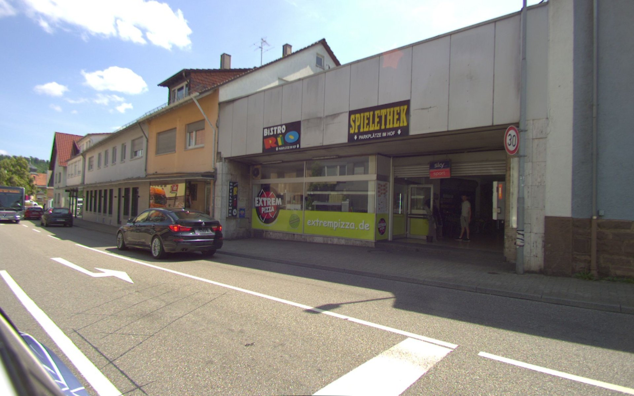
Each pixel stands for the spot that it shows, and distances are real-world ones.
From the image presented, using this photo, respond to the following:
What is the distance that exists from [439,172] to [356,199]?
22.1 ft

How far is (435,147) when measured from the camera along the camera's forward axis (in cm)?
993

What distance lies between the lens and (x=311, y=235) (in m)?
13.1

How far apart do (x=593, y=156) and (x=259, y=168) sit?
1186 centimetres

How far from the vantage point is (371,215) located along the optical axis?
37.3ft

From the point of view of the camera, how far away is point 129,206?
72.9ft

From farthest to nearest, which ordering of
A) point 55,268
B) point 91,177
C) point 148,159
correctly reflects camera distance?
point 91,177
point 148,159
point 55,268

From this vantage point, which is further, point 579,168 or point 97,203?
point 97,203

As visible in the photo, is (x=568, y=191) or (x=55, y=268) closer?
(x=568, y=191)

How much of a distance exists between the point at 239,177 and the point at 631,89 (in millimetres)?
13126

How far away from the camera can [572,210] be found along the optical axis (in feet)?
22.2

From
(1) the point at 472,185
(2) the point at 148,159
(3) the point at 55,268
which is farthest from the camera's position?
(2) the point at 148,159

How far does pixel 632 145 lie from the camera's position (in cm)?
625

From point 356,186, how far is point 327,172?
1776mm

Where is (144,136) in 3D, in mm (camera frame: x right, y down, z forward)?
(-10256, -3599, 20176)

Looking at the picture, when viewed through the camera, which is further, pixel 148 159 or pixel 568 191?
pixel 148 159

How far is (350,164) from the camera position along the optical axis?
1422cm

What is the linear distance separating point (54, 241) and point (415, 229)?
1573 cm

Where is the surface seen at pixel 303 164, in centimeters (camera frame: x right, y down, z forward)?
(-38, -139, 1458)

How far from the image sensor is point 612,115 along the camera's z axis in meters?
6.45

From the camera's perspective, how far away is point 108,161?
27294 mm

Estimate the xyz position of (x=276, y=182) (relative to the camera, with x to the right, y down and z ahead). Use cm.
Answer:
(-157, -61, 1451)

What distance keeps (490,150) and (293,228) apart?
304 inches
